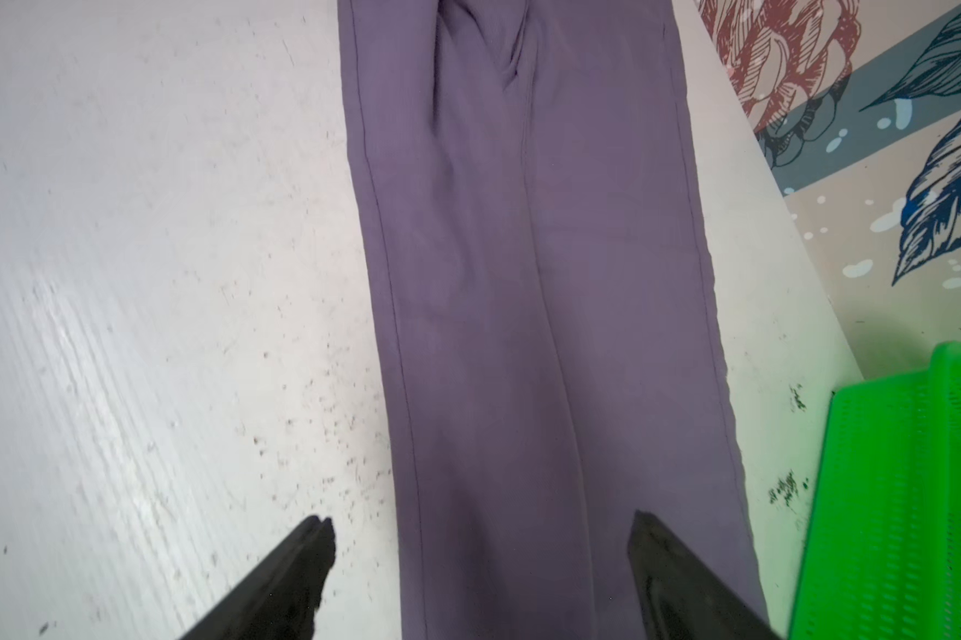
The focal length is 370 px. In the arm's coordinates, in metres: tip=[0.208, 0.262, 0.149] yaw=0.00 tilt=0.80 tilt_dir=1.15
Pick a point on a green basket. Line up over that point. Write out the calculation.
Green basket: at (905, 569)
Spot straight below the gripper: (394, 472)
Error right in the image: about 0.375 m
Error up in the image: about -0.071 m
Image right, in the arm's axes = (cos(yaw), sin(yaw)) = (cos(0.00), sin(0.00)) = (1.000, 0.000)
Image up, in the arm's axes = (-sin(yaw), cos(yaw)) = (0.000, 1.000)
Move = error right * image right + error up * image up = 0.375 * (1.000, 0.000) + (-0.071) * (0.000, 1.000) = (0.375, -0.071) m
New position = tip + move = (0.208, 0.262) + (0.375, -0.071) = (0.583, 0.191) m
Distance to move = sqrt(0.375^2 + (-0.071)^2) = 0.382 m
Lined up already (within 0.02 m)? 0.382 >= 0.02, so no
